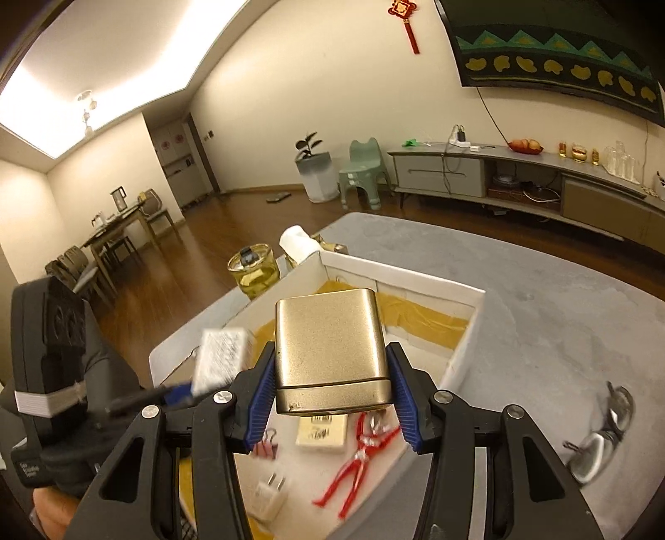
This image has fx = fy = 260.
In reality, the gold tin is 5 cm wide.
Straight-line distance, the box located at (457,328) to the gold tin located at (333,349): 20 cm.
